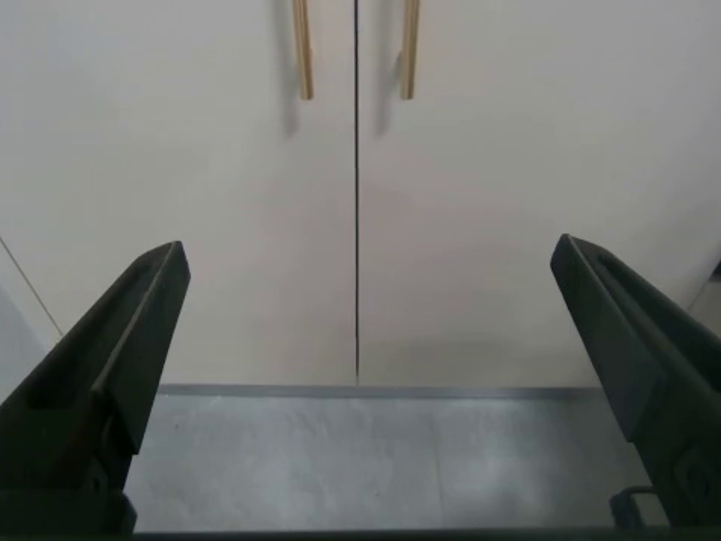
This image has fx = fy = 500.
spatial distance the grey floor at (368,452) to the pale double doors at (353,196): 19.2 in.
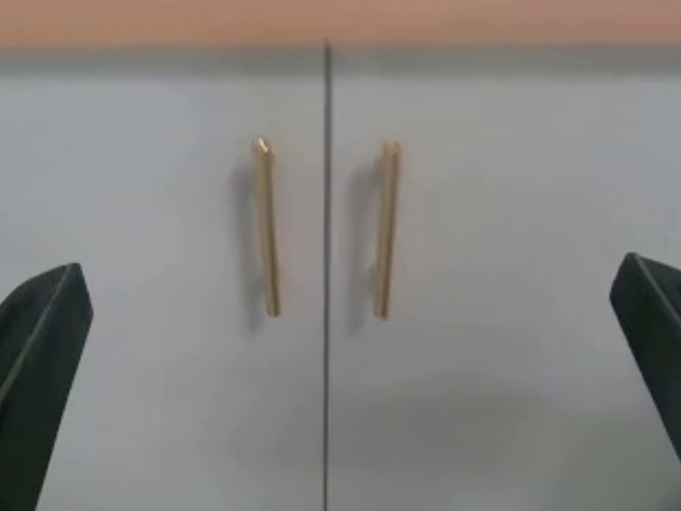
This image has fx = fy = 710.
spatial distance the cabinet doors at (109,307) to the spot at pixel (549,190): 13.9 in.
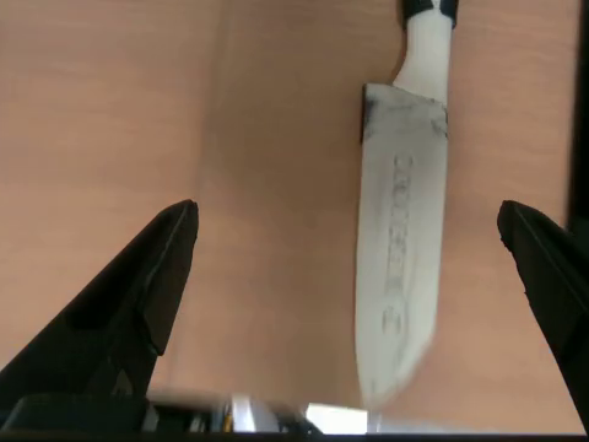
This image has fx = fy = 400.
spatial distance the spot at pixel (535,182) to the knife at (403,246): 3.7 in.
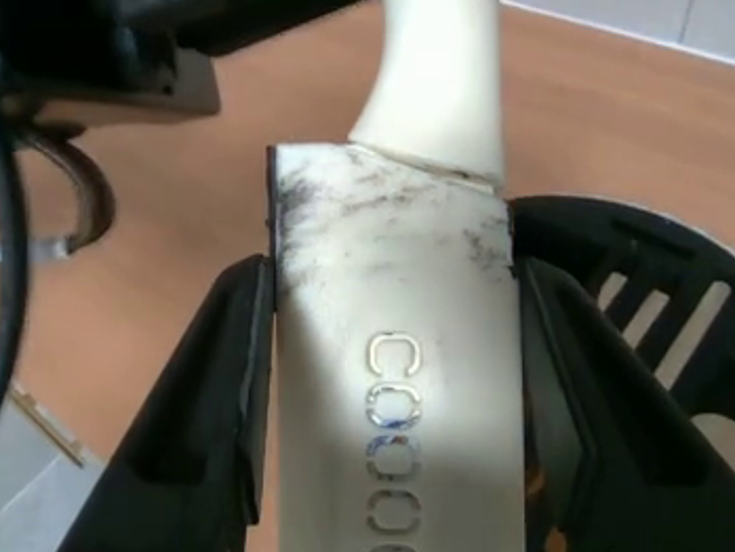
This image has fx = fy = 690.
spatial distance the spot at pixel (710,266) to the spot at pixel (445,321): 6.8 in.
